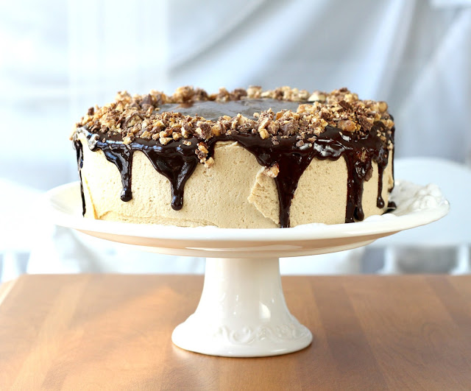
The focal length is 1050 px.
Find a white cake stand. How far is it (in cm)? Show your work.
Position in the image: (246, 267)
Edge pixels: (55, 223), (447, 211)
Size in the image = sqrt((447 - 55)**2 + (223 - 211)**2) = 392 px
True size ~ 31.6 cm
Depth = focal length * true size / size in the image = 1050 * 31.6 / 392 = 84.6 cm
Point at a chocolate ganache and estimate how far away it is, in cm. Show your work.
Position in the image: (257, 145)
Edge pixels: (74, 143), (388, 156)
Size in the image = sqrt((388 - 74)**2 + (156 - 143)**2) = 314 px
True size ~ 22.9 cm
Depth = focal length * true size / size in the image = 1050 * 22.9 / 314 = 76.6 cm
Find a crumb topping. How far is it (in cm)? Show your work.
Position in the image: (263, 121)
Edge pixels: (77, 124), (388, 115)
Size in the image = sqrt((388 - 77)**2 + (124 - 115)**2) = 311 px
True size ~ 23.6 cm
Depth = focal length * true size / size in the image = 1050 * 23.6 / 311 = 79.7 cm
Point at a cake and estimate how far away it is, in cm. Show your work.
Position in the image: (237, 159)
Edge pixels: (78, 159), (391, 157)
Size in the image = sqrt((391 - 78)**2 + (159 - 157)**2) = 313 px
True size ~ 23.1 cm
Depth = focal length * true size / size in the image = 1050 * 23.1 / 313 = 77.5 cm
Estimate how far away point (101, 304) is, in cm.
97.0
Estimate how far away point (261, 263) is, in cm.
85.9
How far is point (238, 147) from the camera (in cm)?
75.0
